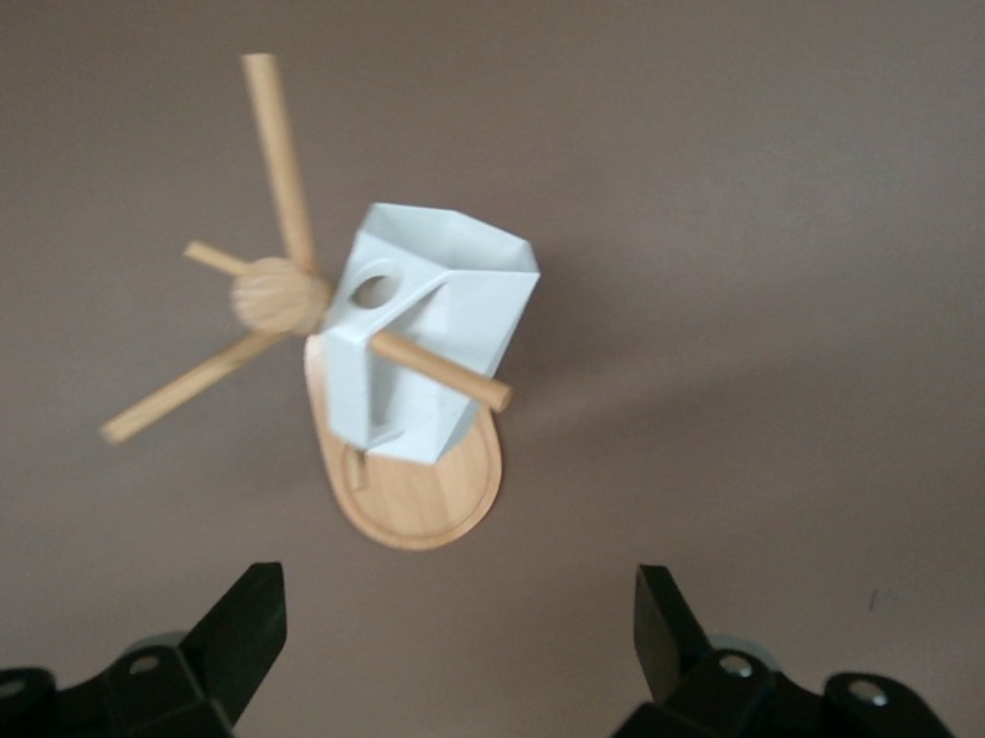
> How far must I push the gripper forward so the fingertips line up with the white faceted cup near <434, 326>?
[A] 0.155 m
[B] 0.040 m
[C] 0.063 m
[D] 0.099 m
C
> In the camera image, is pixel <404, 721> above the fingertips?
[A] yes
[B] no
B
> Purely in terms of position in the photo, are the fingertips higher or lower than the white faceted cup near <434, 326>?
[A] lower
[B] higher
A
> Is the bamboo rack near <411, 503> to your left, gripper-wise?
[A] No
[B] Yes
B
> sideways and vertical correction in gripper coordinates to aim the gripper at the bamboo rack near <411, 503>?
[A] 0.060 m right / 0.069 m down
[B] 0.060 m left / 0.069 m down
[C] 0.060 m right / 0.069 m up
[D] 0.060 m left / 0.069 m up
B
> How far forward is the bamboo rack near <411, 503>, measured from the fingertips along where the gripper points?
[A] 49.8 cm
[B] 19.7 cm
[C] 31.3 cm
C
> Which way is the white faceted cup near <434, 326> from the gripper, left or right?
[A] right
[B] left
B
